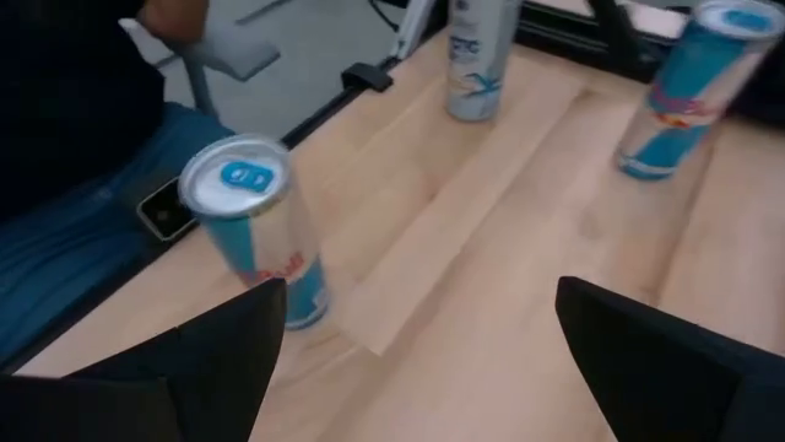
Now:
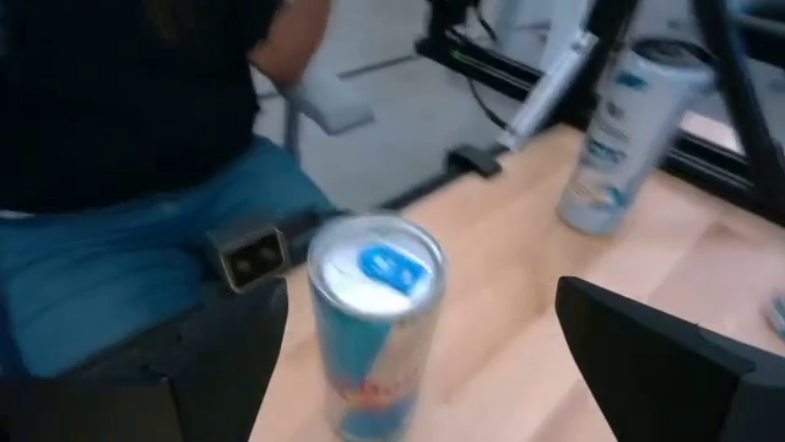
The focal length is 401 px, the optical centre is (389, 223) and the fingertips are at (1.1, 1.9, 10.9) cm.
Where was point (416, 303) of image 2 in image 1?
[268, 196]
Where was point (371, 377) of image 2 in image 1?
[259, 265]
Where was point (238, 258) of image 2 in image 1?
[156, 210]
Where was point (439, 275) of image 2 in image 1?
[285, 170]
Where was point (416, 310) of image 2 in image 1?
[267, 200]
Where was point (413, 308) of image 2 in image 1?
[265, 200]
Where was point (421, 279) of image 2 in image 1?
[273, 178]
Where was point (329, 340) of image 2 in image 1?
[217, 243]
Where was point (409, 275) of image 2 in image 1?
[261, 178]
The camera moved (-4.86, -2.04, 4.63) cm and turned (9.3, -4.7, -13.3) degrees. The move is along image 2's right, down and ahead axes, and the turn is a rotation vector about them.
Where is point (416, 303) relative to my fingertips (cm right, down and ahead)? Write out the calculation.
In image 1: (268, 196)
Lens distortion: small
With the camera's turn undone = (268, 196) rotated by (-9.3, 4.7, 13.3) degrees = (305, 238)
Disparity in x = 305 - 416 = -111 px
Pixels from centre = 305 - 389 = -84 px
Depth = (focal length * move right - pixels from centre * move ahead) / disparity = (401 * (-4.86) - (-84) * 4.63) / (-111) = (-1948.86 - (-388.92)) / (-111) = -1559.94 / (-111) = 14.1 cm
Right of the camera = (x - centre x) * depth / focal length = (416 - 389) * 14.1 / 401 = 0.9 cm
Down from the camera = (y - centre y) * depth / focal length = (303 - 223) * 14.1 / 401 = 2.8 cm
Offset = (right, down, depth) - fingertips = (0.9, 2.8, 14.1) - (1.1, 1.9, 10.9) = (-0.2, 0.9, 3.2) cm
Between the fingers? no
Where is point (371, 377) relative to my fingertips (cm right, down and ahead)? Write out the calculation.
In image 1: (259, 265)
Lens distortion: small
With the camera's turn undone = (259, 265) rotated by (-9.3, 4.7, 13.3) degrees = (278, 302)
Disparity in x = 278 - 371 = -93 px
Pixels from centre = 278 - 389 = -111 px
Depth = (focal length * move right - pixels from centre * move ahead) / disparity = (401 * (-4.86) - (-111) * 4.63) / (-93) = (-1948.86 - (-513.93)) / (-93) = -1434.93 / (-93) = 15.4 cm
Right of the camera = (x - centre x) * depth / focal length = (371 - 389) * 15.4 / 401 = -0.7 cm
Down from the camera = (y - centre y) * depth / focal length = (377 - 223) * 15.4 / 401 = 5.9 cm
Offset = (right, down, depth) - fingertips = (-0.7, 5.9, 15.4) - (1.1, 1.9, 10.9) = (-1.8, 4.0, 4.5) cm
Between the fingers? no
